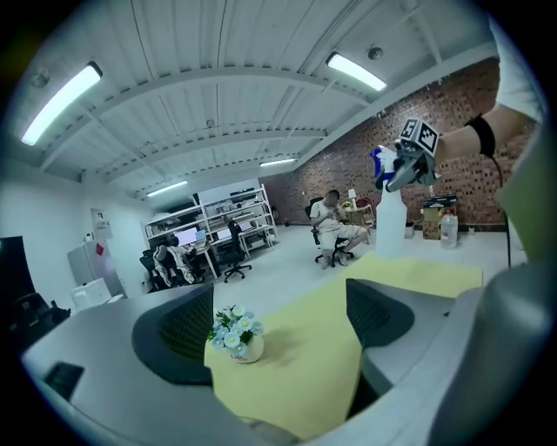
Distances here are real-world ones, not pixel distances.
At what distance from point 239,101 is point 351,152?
2.58 metres

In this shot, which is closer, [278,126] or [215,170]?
[278,126]

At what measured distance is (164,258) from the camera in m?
1.71

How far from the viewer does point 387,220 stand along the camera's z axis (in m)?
0.26

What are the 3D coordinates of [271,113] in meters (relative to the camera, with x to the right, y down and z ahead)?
(-0.167, -1.948, 2.018)

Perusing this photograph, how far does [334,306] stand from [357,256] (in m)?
1.87

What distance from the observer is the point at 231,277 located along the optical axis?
2515 mm

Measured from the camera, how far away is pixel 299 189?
5011 millimetres

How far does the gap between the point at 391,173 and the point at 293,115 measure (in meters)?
2.79

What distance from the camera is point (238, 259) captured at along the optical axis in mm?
2413

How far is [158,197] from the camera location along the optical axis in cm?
333.0

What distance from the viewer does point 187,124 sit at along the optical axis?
154.2cm

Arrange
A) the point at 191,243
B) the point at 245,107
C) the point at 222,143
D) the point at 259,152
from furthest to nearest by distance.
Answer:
the point at 259,152, the point at 191,243, the point at 222,143, the point at 245,107

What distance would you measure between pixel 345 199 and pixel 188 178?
4.43 metres

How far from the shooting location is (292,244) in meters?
3.62

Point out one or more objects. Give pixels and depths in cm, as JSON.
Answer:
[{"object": "spray bottle", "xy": [384, 165], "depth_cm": 27.4}]

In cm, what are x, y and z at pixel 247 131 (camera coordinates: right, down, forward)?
(-67.6, -183.1, 239.2)

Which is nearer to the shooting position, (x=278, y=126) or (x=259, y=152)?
(x=278, y=126)
